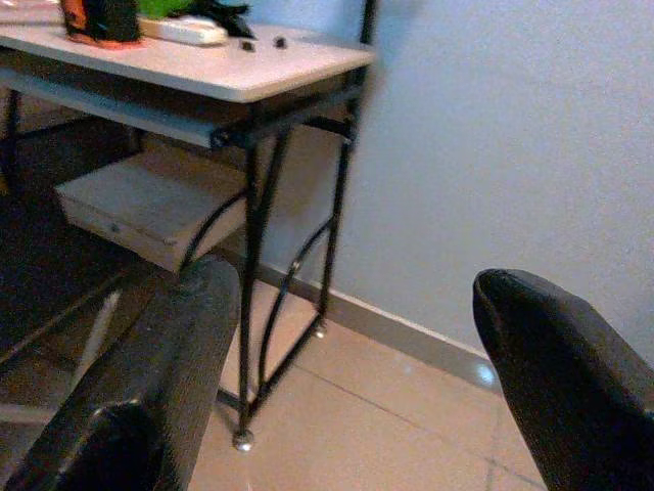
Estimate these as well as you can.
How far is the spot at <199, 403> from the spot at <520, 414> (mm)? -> roughly 62 millimetres
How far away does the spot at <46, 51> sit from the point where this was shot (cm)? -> roughly 46.8 centimetres
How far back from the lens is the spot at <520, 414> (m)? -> roughly 0.083 metres
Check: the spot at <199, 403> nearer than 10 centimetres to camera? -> yes
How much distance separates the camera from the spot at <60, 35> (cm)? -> roughly 52.2 centimetres
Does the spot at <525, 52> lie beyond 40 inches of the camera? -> no
